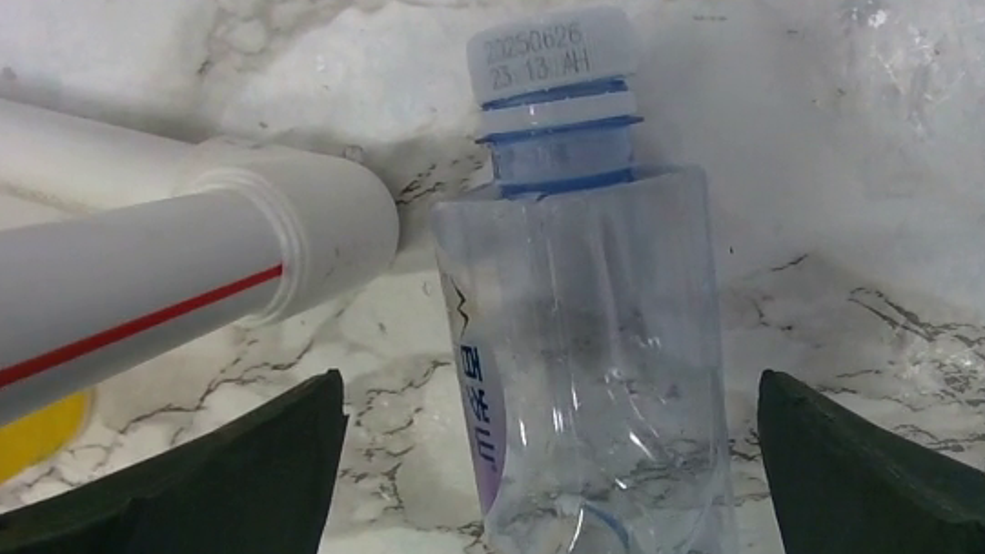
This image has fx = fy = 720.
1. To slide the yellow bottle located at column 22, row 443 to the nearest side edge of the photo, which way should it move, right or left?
left
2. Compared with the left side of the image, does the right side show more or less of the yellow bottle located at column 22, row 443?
less
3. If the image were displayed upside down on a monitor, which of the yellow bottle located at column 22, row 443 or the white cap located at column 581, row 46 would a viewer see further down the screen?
the white cap
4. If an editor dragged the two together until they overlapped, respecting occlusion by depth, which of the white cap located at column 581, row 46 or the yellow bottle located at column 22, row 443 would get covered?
the yellow bottle
